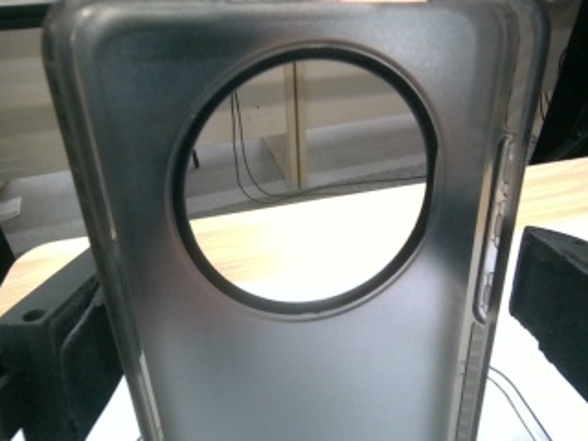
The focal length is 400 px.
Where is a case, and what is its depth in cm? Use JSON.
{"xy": [357, 364], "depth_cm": 8.2}
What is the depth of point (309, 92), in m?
1.36
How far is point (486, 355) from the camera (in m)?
0.08
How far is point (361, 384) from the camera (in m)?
0.08
